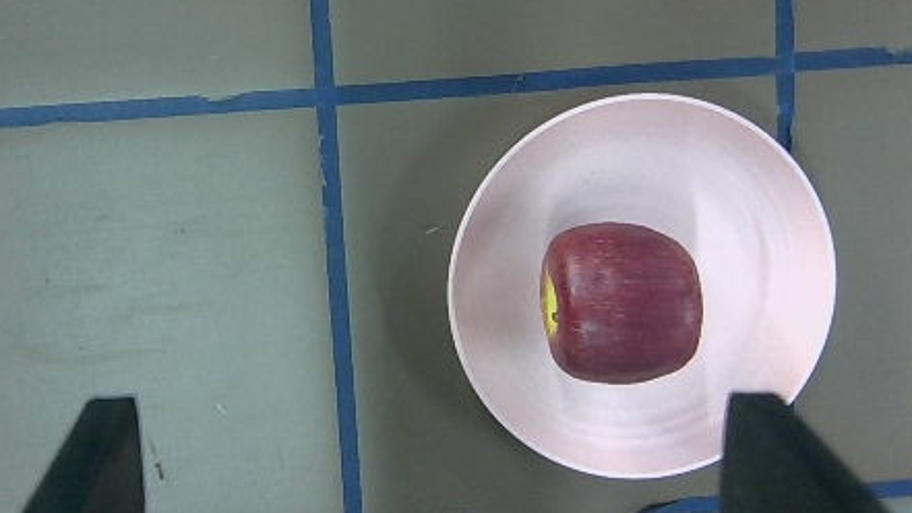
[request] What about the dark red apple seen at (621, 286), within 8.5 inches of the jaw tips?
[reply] No.
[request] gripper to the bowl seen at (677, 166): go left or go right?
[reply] Right.
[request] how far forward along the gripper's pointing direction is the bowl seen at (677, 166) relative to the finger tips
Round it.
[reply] 14 inches.
